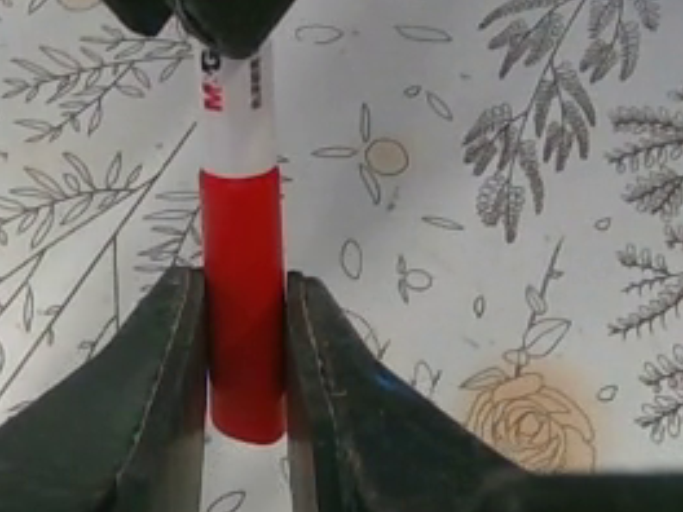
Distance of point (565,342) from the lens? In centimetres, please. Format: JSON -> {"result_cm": 21.0}
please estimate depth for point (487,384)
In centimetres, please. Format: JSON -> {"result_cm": 20.3}
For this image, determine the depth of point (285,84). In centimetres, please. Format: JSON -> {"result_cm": 22.0}
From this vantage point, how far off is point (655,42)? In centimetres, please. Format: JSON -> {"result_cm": 24.7}
